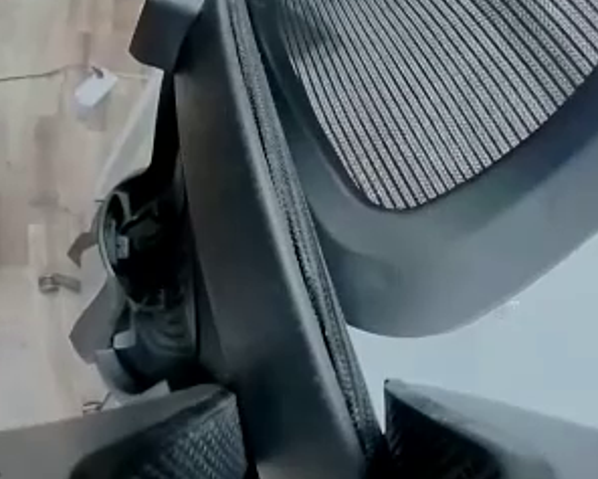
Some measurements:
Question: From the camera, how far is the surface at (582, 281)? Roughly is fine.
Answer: 74cm.

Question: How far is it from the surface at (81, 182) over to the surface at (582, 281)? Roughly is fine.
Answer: Roughly 166cm.

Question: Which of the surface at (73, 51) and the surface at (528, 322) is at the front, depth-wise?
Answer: Pretty sure it's the surface at (528, 322).

